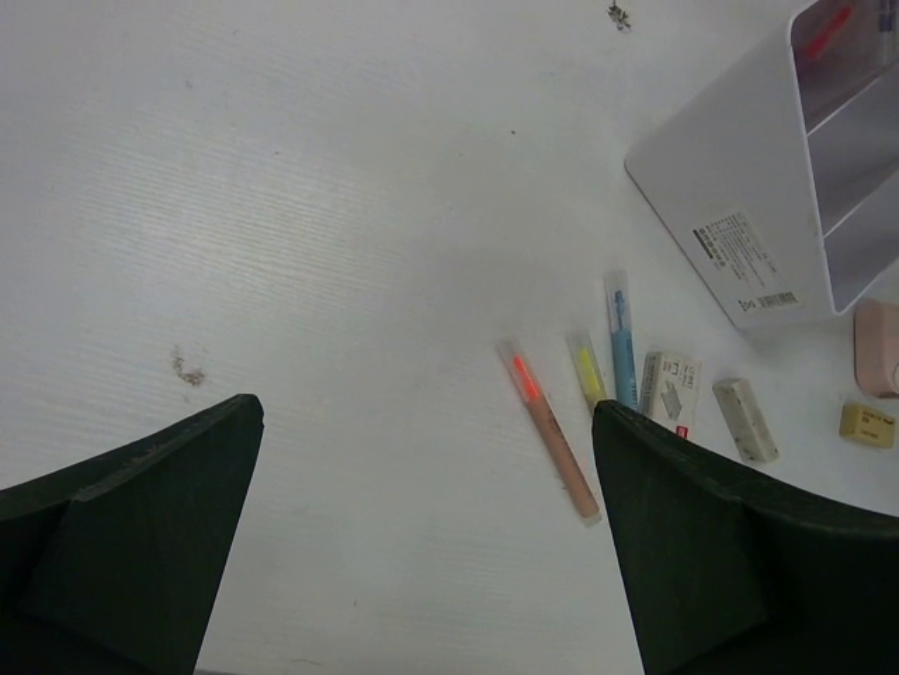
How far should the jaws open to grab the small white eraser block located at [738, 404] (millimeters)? 20 mm
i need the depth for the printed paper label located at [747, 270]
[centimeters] 32 cm
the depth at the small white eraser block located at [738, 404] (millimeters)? 338 mm
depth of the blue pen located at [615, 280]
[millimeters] 343 mm
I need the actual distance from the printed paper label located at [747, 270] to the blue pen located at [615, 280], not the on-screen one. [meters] 0.08 m
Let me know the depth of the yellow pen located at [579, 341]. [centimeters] 33 cm
